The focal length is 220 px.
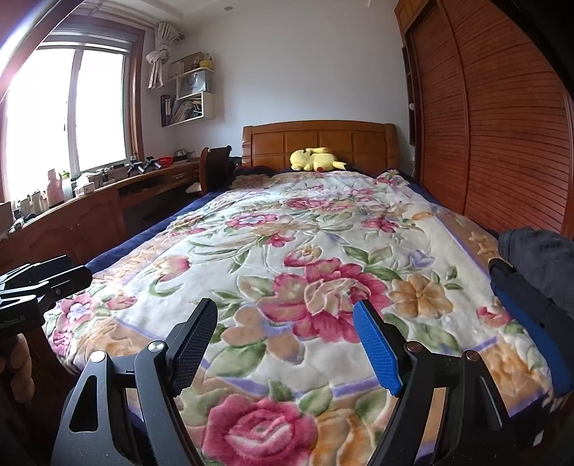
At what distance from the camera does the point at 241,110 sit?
1.666 m

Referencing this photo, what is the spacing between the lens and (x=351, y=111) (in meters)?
1.561

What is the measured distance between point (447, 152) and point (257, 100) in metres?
1.573

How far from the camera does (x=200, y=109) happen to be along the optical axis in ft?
5.503

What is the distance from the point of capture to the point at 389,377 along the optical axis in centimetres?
6.7

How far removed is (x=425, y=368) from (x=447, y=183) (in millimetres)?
1104

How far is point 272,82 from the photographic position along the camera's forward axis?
5.002 ft

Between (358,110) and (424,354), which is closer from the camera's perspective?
(424,354)

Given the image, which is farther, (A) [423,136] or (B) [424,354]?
(A) [423,136]

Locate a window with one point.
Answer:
(72,111)

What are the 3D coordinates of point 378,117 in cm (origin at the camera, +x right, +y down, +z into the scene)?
(82.0, -119.5, 154.2)

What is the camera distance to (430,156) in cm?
93.8

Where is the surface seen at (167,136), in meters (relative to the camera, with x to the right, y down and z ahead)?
(-1.203, -1.234, 1.845)

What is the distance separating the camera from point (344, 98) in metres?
1.515

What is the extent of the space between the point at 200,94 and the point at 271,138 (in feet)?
2.799

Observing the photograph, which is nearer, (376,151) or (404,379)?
(404,379)

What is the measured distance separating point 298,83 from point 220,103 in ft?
2.389

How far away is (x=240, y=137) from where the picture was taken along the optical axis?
1.775 meters
